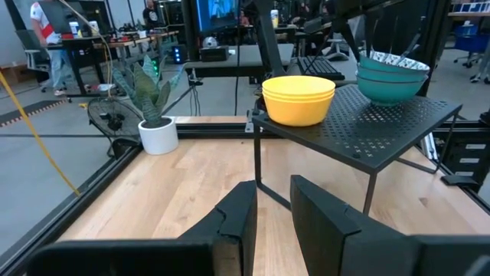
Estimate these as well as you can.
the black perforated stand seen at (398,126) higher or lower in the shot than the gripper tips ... higher
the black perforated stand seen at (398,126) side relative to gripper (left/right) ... right
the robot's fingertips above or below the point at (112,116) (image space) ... below
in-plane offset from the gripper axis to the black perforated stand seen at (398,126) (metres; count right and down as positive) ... 0.224, 0.055
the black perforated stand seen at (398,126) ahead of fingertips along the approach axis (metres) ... 0.271
